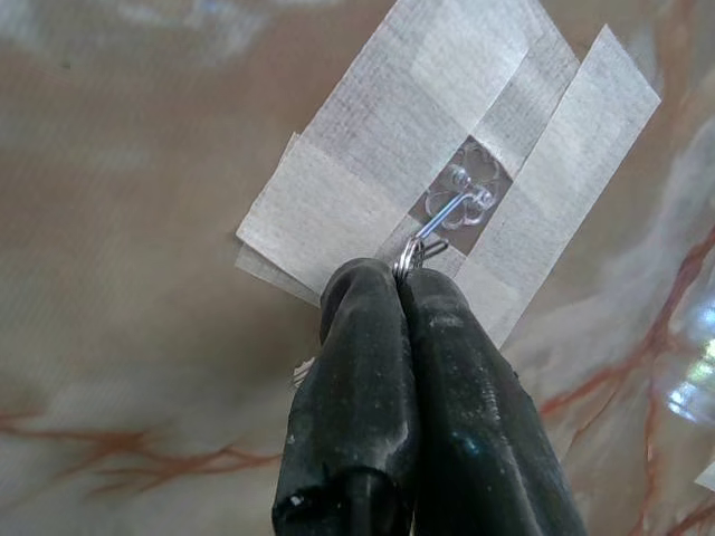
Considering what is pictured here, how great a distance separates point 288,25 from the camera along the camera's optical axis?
9.1 cm

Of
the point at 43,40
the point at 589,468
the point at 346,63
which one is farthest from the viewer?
the point at 589,468

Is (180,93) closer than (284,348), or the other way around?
(180,93)

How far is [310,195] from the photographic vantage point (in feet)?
0.352

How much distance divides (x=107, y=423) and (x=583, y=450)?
0.652ft

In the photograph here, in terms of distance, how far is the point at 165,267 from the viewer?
0.333ft

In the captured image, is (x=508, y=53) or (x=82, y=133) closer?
(x=82, y=133)

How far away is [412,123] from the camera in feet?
0.358

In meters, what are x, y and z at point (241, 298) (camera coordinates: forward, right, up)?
(0.112, -0.028, -0.010)

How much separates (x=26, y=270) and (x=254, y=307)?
0.159ft

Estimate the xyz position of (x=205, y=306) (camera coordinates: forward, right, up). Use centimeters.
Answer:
(10.9, -3.6, -1.2)

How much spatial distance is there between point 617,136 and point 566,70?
31 mm

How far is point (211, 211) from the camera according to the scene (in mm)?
100

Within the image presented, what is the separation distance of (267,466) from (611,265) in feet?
0.455

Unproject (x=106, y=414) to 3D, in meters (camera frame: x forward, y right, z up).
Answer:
(0.112, -0.062, -0.040)

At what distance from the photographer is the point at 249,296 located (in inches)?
4.42

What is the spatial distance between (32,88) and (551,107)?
12.0 cm

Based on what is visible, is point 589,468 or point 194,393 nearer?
point 194,393

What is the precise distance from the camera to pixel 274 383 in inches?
4.99

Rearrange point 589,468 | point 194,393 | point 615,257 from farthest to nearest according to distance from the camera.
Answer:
1. point 589,468
2. point 615,257
3. point 194,393

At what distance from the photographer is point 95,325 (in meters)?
0.101

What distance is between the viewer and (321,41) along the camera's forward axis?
3.72 inches
